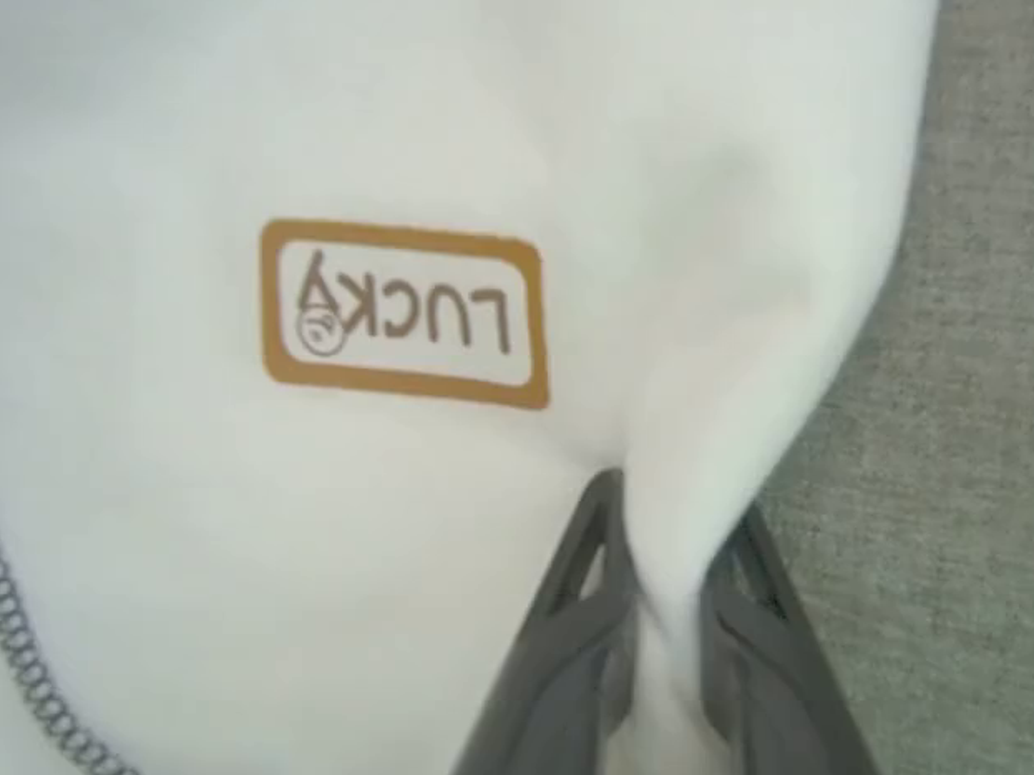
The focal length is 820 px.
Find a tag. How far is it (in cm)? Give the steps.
Pixel: (402, 312)
Edge pixels: (397, 394), (413, 228)
Size in pixels = √((413 − 397)² + (394 − 228)²) = 167 px
True size ≈ 2.2 cm
Depth = focal length × true size / size in pixels = 820 × 2.2 / 167 = 10.8 cm
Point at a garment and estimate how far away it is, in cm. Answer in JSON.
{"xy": [234, 156], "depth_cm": 11.7}
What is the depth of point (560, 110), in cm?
10.5
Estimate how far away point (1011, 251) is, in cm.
9.8
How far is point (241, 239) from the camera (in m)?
0.116
